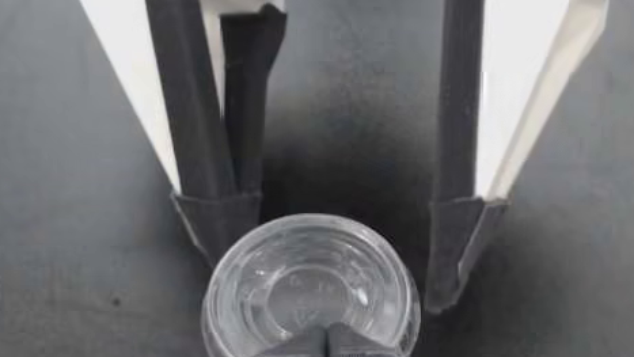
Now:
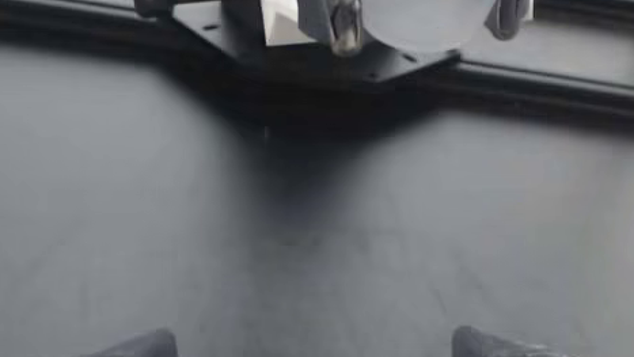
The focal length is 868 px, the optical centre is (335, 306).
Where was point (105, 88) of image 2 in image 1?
out of view
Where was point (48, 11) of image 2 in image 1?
out of view
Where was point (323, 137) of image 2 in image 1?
out of view
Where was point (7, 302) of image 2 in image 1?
out of view
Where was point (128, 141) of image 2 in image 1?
out of view
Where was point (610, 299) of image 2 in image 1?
out of view
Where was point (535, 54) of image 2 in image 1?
out of view
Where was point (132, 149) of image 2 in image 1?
out of view
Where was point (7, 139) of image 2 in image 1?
out of view
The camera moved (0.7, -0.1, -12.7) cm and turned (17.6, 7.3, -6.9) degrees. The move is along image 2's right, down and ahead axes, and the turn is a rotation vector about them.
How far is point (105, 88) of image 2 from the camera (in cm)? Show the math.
Match in image 1: out of view, so can't triangulate
Estimated depth: about 51.8 cm
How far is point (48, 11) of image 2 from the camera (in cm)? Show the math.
Match in image 1: out of view, so can't triangulate
Estimated depth: about 54.6 cm
